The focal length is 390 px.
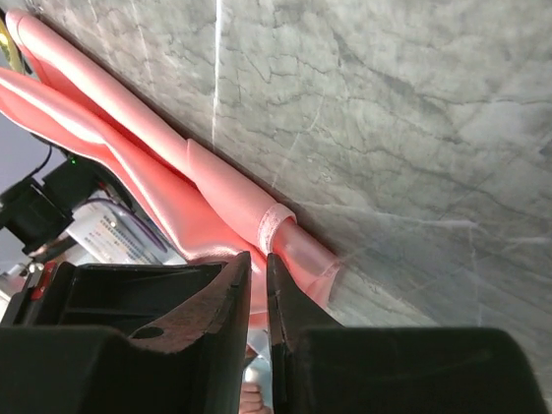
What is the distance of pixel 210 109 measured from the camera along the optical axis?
0.15 metres

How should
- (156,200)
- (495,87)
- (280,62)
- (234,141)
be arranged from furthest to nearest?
1. (156,200)
2. (234,141)
3. (280,62)
4. (495,87)

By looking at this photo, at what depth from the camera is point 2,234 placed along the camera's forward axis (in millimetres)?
491

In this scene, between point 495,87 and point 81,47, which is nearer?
point 495,87

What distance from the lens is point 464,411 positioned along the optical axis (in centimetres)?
2.9

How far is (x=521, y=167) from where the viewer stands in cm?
7.1

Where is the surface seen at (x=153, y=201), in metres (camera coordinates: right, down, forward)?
(-0.058, -0.003, 0.183)

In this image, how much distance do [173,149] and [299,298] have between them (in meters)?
0.10

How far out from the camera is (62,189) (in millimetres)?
547

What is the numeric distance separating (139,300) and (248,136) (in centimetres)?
10.1

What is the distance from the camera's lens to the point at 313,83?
0.10m

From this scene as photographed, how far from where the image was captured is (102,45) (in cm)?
18.6

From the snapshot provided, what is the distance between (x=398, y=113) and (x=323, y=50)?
22 millimetres

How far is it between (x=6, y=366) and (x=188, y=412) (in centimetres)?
4.3

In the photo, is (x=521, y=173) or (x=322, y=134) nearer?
(x=521, y=173)

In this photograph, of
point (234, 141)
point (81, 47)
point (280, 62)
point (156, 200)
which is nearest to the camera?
point (280, 62)

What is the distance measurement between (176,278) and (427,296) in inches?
4.54

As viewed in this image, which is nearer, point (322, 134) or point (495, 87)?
point (495, 87)

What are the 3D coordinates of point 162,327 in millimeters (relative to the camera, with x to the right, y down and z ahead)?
(-23, 25, 77)

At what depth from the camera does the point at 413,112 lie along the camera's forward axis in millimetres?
80

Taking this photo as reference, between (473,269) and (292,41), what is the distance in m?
0.07

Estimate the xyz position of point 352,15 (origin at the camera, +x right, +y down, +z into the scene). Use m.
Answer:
(0.015, -0.037, 0.074)

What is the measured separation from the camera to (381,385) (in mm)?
31
